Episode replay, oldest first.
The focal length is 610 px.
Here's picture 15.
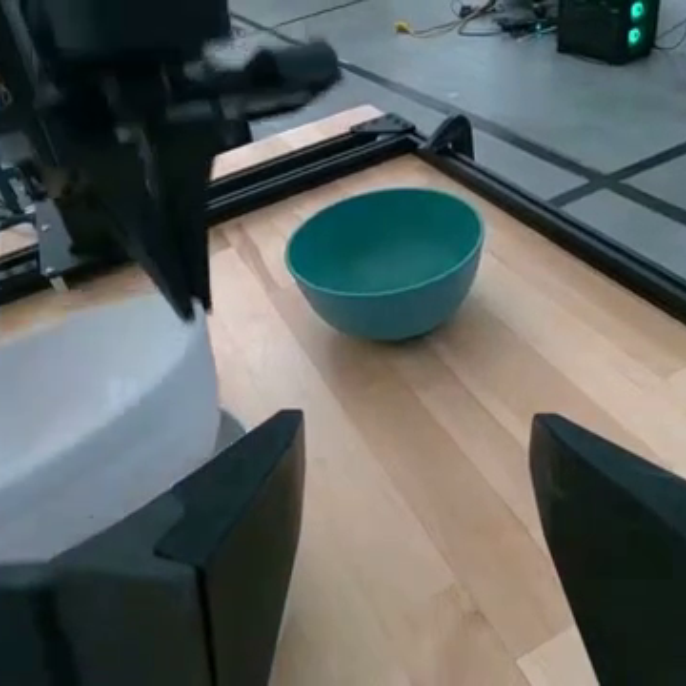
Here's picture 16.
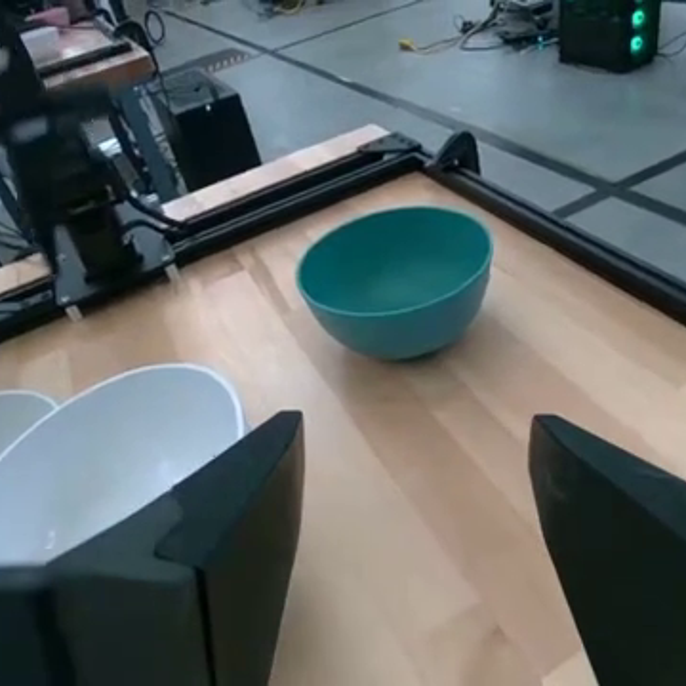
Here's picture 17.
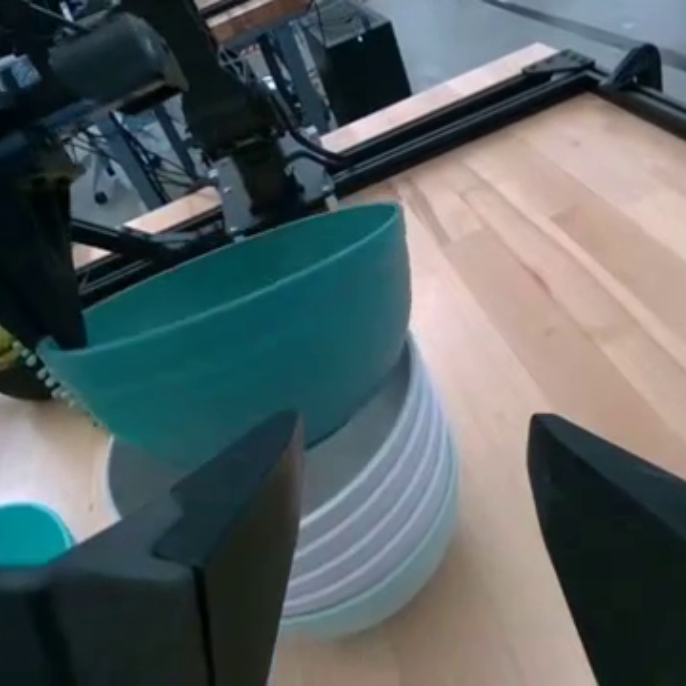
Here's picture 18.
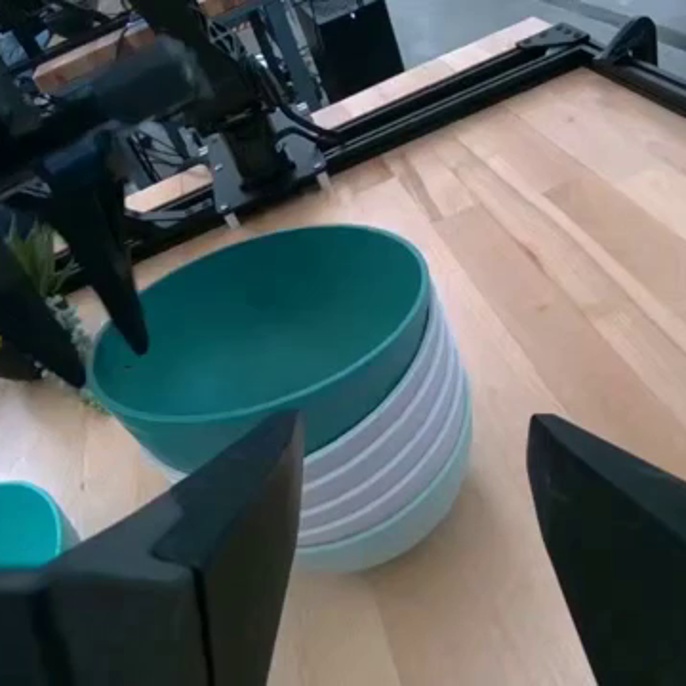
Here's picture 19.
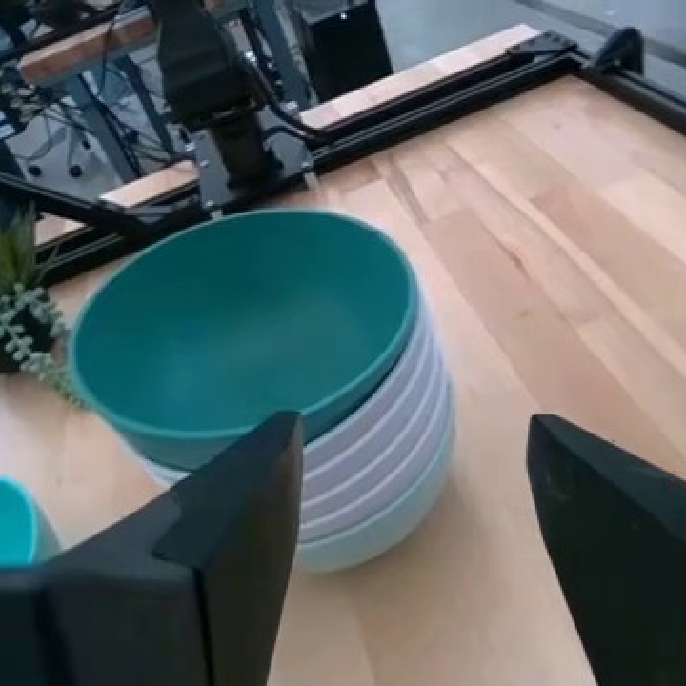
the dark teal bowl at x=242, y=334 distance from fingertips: 8.7 inches
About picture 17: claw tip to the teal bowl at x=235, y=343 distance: 3.8 inches
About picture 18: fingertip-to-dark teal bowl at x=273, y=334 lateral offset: left: 2.4 inches
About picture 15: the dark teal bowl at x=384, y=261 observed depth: 21.0 inches
